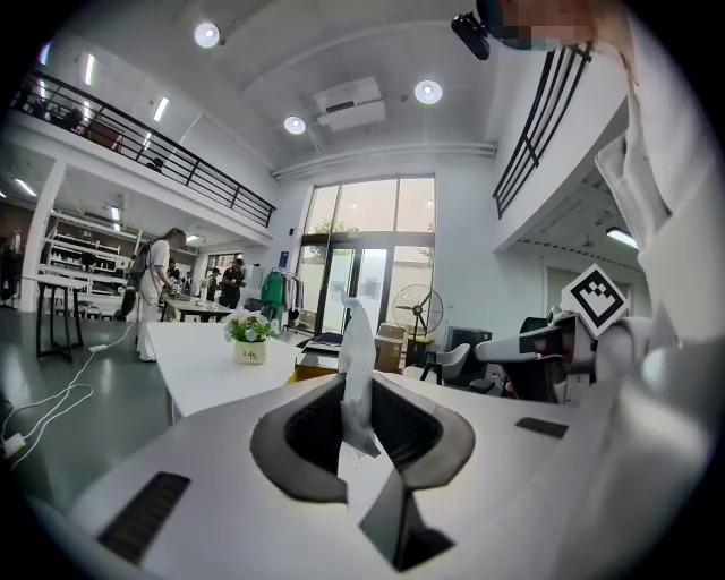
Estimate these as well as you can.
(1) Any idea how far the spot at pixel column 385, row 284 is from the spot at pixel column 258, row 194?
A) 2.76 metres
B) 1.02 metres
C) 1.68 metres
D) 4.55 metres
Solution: D) 4.55 metres
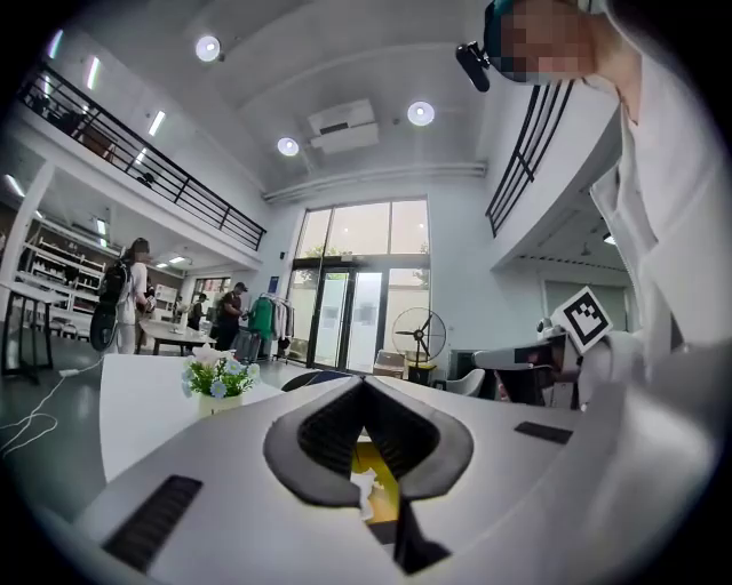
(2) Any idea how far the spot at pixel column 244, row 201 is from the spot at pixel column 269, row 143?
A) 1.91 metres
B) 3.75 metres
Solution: A) 1.91 metres
